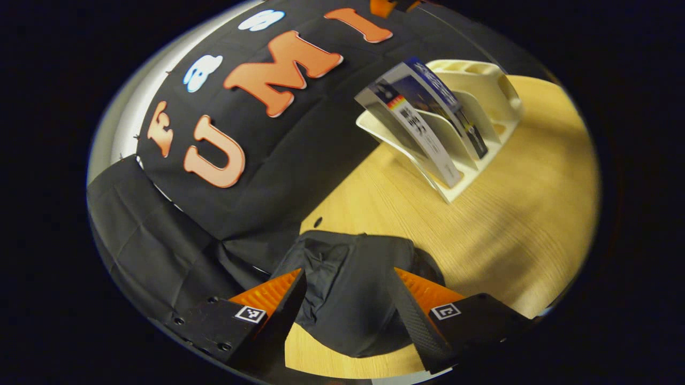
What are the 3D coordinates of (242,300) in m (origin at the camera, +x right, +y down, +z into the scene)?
(-0.064, 0.076, 0.076)

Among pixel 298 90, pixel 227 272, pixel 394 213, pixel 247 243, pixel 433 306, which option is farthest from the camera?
pixel 247 243

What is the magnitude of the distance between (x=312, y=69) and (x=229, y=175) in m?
0.59

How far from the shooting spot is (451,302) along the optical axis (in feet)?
0.23

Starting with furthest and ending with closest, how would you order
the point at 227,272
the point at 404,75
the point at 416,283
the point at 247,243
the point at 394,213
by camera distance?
the point at 247,243 > the point at 227,272 > the point at 394,213 > the point at 404,75 > the point at 416,283

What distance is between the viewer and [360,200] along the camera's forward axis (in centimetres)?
53.1

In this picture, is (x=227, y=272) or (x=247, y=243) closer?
(x=227, y=272)

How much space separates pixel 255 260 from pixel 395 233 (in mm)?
947

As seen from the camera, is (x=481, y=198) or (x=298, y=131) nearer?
(x=481, y=198)

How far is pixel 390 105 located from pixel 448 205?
0.22 metres

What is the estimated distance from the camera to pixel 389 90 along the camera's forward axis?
19.6 centimetres

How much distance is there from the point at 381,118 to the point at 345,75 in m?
0.38

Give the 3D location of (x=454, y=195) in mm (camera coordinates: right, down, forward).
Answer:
(203, -1, 261)

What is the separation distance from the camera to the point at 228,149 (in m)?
0.56

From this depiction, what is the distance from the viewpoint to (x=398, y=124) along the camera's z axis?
245 mm

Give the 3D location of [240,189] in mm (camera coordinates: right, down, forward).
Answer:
(-455, -33, 674)

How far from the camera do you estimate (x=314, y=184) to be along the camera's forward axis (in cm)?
73.7

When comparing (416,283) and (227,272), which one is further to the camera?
(227,272)

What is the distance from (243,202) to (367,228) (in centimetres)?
60.8

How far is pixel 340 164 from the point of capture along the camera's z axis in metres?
0.71

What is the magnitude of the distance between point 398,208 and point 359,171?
34.3cm

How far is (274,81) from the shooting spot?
435mm

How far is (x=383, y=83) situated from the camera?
0.626ft
